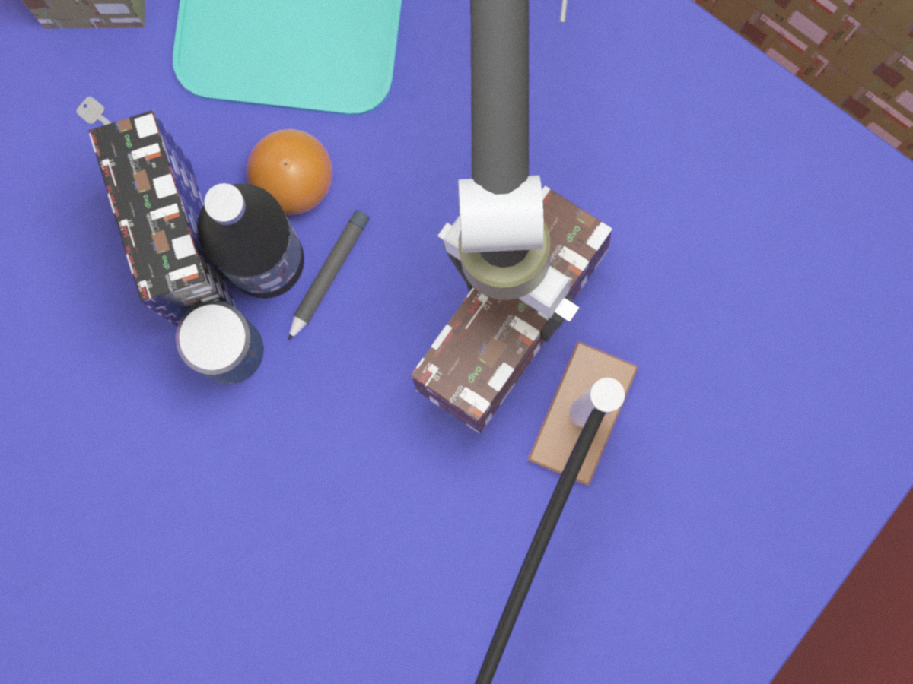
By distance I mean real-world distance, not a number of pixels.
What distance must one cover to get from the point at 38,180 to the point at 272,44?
26.2 centimetres

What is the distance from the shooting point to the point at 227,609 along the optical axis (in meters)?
1.599

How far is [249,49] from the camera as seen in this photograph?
165.1 centimetres

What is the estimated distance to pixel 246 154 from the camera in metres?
1.643

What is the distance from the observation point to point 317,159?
1.578 metres

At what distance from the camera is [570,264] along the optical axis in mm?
1488

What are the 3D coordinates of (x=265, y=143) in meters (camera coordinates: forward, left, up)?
(1.579, 0.178, 0.185)

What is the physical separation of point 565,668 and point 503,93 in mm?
625

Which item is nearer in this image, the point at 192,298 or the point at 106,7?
the point at 192,298

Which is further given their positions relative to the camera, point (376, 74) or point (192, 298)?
point (376, 74)

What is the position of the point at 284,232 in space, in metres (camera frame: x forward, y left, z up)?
(1.447, 0.146, 0.093)

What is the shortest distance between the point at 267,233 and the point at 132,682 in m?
0.468

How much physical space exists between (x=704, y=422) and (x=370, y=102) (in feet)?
1.461

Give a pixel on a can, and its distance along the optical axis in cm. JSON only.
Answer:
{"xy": [219, 343], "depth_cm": 150.2}

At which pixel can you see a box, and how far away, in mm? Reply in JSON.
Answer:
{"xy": [157, 215], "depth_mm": 1423}

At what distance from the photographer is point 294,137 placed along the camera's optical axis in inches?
62.16

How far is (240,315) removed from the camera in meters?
1.507

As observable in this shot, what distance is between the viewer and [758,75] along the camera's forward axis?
65.09 inches
